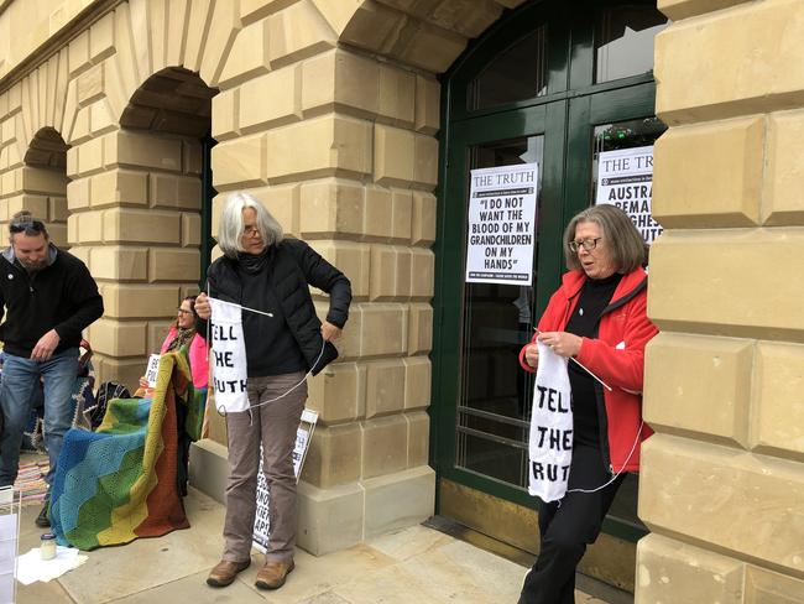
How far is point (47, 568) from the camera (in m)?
3.81
